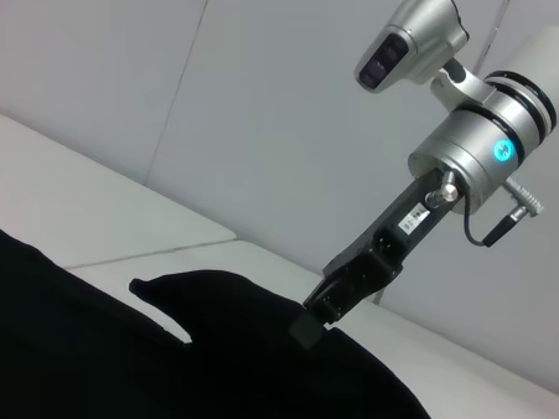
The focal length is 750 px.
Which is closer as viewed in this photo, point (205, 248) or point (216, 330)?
point (216, 330)

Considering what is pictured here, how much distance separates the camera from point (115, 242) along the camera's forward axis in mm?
778

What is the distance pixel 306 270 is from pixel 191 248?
0.165 meters

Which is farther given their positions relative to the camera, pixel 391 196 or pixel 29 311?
pixel 391 196

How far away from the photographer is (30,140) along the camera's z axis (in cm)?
104.3

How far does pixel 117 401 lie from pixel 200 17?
631 millimetres

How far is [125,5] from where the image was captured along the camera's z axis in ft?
3.383

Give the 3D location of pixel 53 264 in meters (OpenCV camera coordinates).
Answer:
(-0.196, 0.048, 0.649)

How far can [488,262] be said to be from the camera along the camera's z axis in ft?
2.890

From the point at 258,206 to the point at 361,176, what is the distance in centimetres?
14.2

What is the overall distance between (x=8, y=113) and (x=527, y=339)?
784 mm

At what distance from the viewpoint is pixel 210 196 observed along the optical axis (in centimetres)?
100.4

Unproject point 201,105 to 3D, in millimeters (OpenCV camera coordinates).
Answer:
(-104, -138, 1000)

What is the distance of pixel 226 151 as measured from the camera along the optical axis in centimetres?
99.1

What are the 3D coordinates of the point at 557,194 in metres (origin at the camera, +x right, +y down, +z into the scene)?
(0.301, -0.017, 0.850)

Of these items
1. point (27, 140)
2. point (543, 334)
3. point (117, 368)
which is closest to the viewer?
point (117, 368)

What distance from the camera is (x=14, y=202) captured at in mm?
773

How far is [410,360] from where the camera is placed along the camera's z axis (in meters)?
0.784

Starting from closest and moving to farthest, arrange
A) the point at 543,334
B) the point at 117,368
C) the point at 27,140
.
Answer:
the point at 117,368
the point at 543,334
the point at 27,140

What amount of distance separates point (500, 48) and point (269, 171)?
12.17 inches

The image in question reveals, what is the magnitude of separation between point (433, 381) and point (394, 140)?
11.59 inches

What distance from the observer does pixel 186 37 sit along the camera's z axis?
1001 millimetres

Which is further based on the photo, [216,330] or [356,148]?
[356,148]
